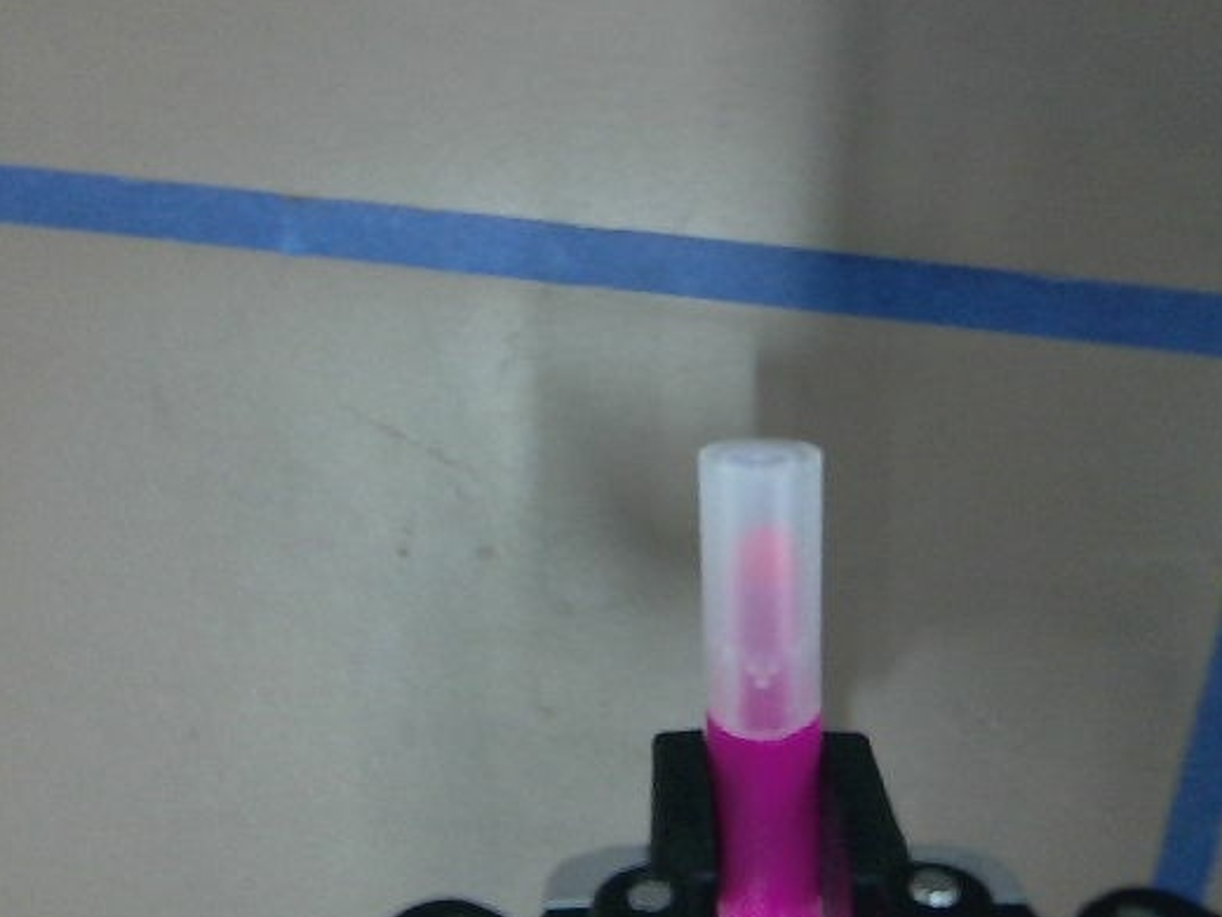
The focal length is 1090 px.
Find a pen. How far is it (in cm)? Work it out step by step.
Position in the image: (760, 483)
Edge pixels: (708, 705), (818, 705)
Size in pixels = 818 - 708 = 110 px
Real size: about 1.4 cm
Distance from the camera = focal length * real size / size in pixels = 1090 * 1.4 / 110 = 13.9 cm
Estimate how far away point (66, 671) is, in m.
0.205
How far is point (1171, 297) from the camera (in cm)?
17.4
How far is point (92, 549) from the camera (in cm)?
19.9
